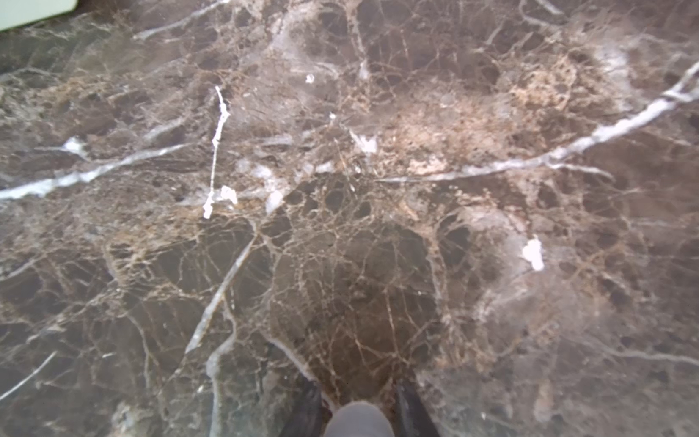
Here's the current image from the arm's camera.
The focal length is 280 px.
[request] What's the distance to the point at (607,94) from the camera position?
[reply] Approx. 11.9 cm
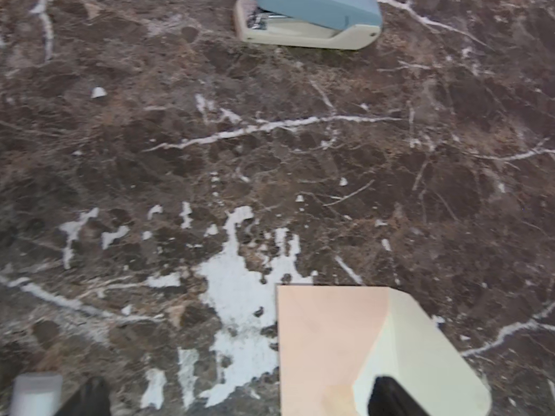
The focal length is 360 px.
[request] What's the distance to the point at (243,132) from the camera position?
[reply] Approx. 32.2 cm
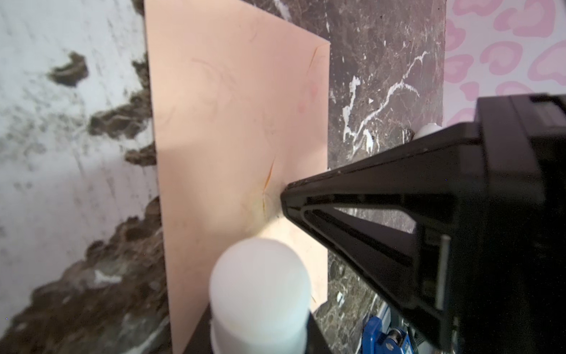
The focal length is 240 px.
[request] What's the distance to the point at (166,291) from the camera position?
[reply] Approx. 8.2 cm
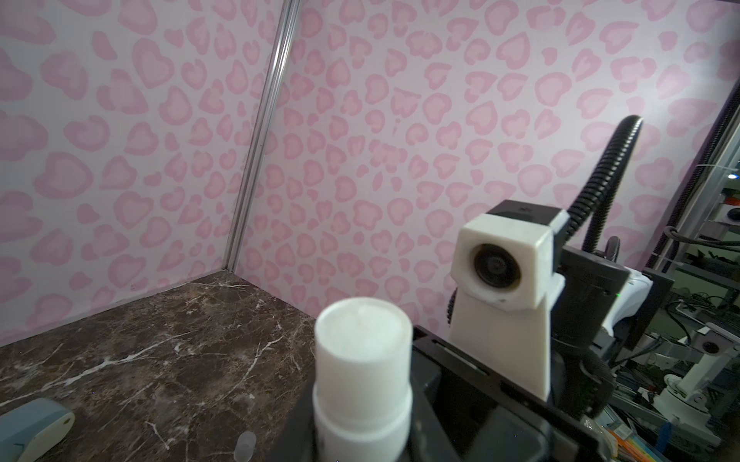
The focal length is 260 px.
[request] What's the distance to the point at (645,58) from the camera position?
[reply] Approx. 54.7 cm
